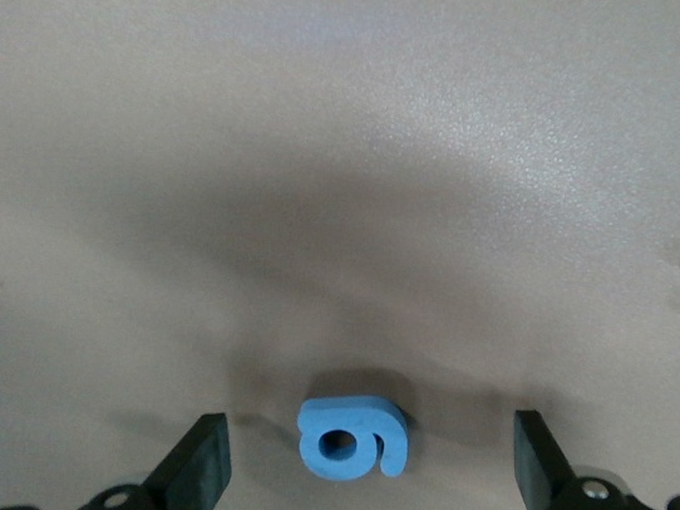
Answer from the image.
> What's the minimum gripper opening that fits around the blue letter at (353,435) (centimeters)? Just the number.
3.3
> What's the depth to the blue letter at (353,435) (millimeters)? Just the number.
153
